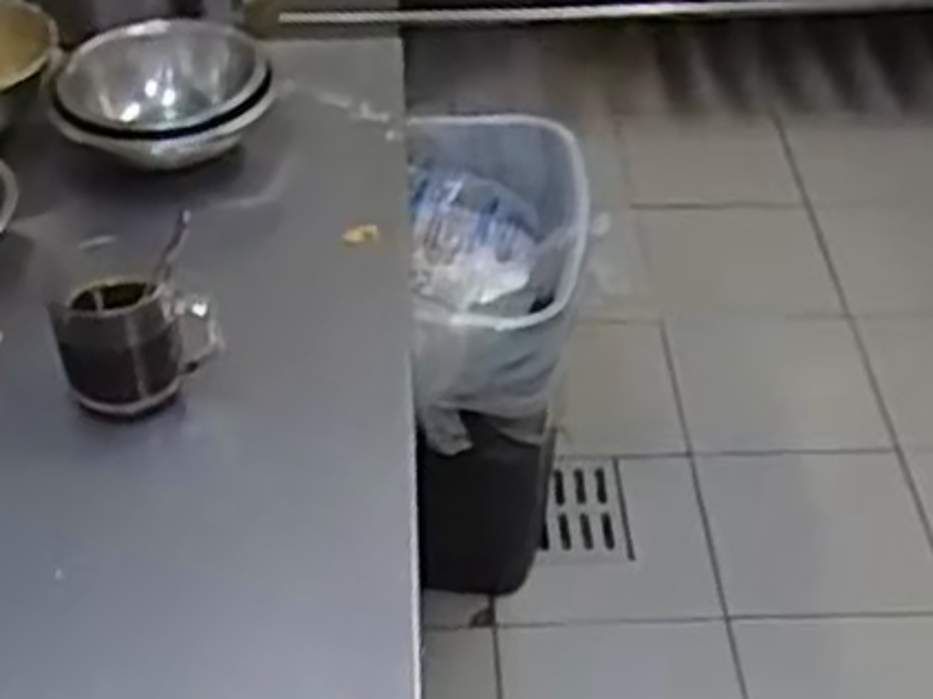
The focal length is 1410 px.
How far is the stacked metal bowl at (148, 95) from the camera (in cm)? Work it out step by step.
Edge pixels: (50, 88), (273, 88)
Actual span ≈ 17.5 cm
Span in pixels = 273 - 50 = 223 px
Depth = focal length · actual span / span in pixels = 1410 · 17.5 / 223 = 110.7 cm
